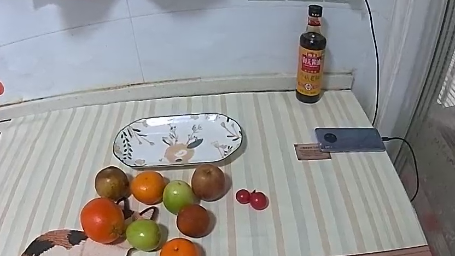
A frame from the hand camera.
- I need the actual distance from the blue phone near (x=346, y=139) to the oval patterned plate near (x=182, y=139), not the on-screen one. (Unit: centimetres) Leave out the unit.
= 36.4
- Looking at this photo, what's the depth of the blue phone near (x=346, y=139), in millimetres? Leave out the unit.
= 700
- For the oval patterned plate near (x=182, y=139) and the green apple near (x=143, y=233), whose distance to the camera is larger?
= oval patterned plate
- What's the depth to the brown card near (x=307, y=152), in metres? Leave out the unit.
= 0.692
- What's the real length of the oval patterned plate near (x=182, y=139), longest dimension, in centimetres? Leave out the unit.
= 28.0
